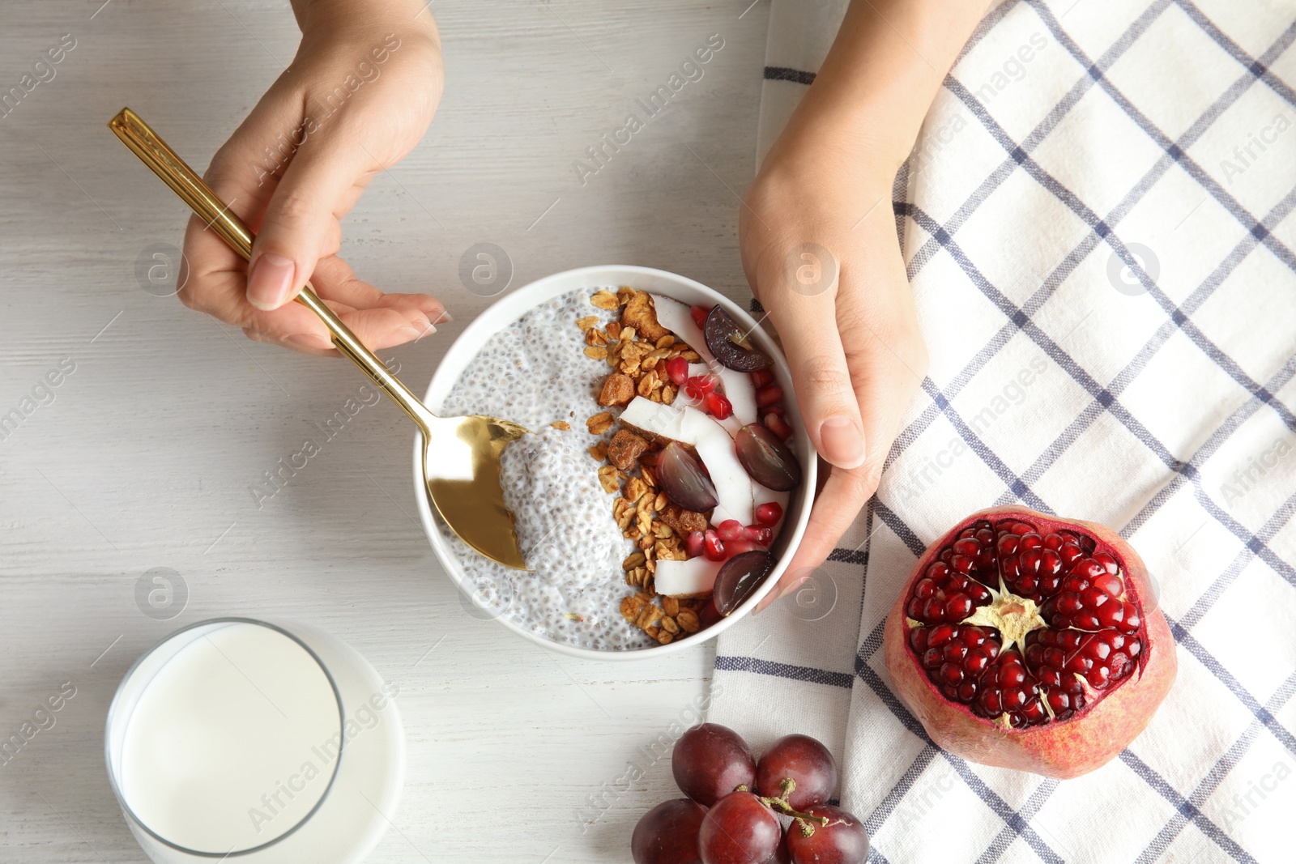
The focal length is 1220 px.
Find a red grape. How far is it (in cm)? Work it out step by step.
Location: (712, 763)
Opposite edges: (671, 764), (755, 762)
Apparent span = √((755 - 671)² + (764 - 762)²) = 84 px
Real span ≈ 2.7 cm
Distance = focal length × real span / apparent span = 1220 × 2.7 / 84 = 39.2 cm
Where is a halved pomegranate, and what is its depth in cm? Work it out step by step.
Location: (1029, 641)
Opposite edges: (894, 605), (1172, 683)
Apparent span = √((1172 - 894)² + (683 - 605)²) = 289 px
Real span ≈ 8.5 cm
Distance = focal length × real span / apparent span = 1220 × 8.5 / 289 = 35.9 cm
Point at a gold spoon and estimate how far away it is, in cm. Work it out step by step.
Location: (442, 438)
Opposite edges: (123, 108), (524, 566)
Apparent span = √((524 - 123)² + (566 - 108)²) = 609 px
Real span ≈ 19.5 cm
Distance = focal length × real span / apparent span = 1220 × 19.5 / 609 = 39.1 cm
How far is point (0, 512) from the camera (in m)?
0.447
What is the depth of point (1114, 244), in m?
0.428
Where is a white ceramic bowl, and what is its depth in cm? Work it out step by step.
Location: (647, 284)
Opposite edges: (479, 315), (779, 572)
Apparent span = √((779 - 479)² + (572 - 315)²) = 395 px
Real span ≈ 12.8 cm
Distance = focal length × real span / apparent span = 1220 × 12.8 / 395 = 39.5 cm
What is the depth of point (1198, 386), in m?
0.423
